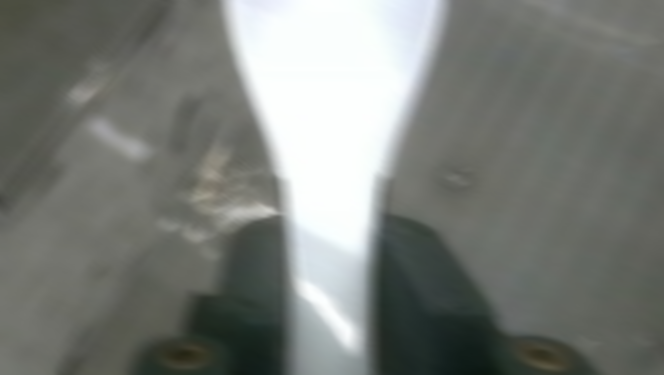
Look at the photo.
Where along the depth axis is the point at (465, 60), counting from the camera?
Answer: 21.6 centimeters
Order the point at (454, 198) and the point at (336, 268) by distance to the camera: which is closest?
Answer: the point at (336, 268)
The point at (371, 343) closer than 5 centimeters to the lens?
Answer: nope
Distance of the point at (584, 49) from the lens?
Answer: 21.7 centimeters
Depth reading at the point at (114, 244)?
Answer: 19.4 centimeters
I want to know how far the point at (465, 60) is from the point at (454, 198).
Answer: 5.2 centimeters
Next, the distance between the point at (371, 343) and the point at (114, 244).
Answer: 13.4 centimeters
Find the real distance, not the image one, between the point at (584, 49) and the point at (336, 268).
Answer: 16.8 centimeters
